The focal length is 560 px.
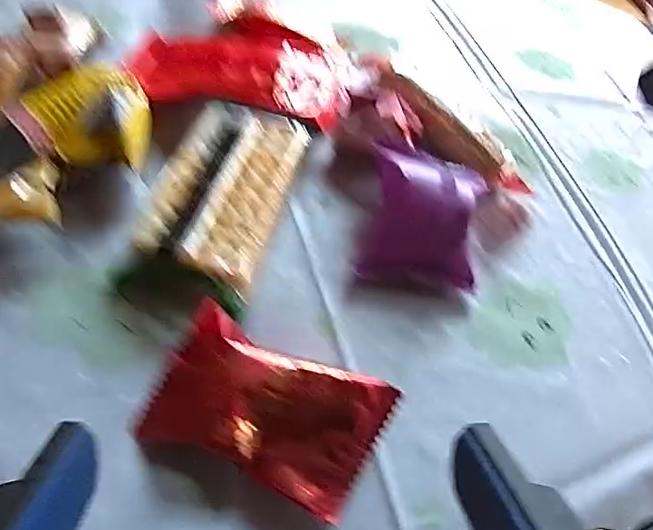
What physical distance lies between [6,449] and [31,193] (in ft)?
0.295

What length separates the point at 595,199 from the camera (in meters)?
0.320

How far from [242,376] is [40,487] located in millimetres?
94

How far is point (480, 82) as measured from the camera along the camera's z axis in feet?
1.164

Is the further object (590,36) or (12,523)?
(590,36)

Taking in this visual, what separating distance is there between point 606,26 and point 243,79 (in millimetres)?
493

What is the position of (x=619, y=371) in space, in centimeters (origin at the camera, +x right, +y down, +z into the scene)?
(14.6, 5.1, 24.4)

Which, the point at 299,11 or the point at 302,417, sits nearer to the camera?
the point at 302,417

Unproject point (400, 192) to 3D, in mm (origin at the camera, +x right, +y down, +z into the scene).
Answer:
(31, -30, 228)

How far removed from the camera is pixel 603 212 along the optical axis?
31.5cm

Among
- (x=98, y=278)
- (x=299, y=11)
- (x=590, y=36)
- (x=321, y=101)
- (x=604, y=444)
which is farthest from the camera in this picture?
(x=590, y=36)

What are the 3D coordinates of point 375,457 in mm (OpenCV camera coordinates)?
(18, 67, 187)

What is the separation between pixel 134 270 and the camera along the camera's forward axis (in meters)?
0.197

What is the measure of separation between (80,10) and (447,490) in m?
0.319

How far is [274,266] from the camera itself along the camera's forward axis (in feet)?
0.724

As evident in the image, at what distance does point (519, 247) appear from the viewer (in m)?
0.270

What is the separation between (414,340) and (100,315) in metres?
0.121

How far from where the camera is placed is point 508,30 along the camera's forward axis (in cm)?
42.5

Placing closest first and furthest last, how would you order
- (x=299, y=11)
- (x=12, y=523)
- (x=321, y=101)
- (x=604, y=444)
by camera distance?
(x=12, y=523) → (x=604, y=444) → (x=321, y=101) → (x=299, y=11)

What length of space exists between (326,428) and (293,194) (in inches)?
4.43

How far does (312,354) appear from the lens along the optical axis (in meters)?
0.204

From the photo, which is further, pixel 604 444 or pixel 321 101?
pixel 321 101

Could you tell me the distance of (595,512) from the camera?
19.6cm
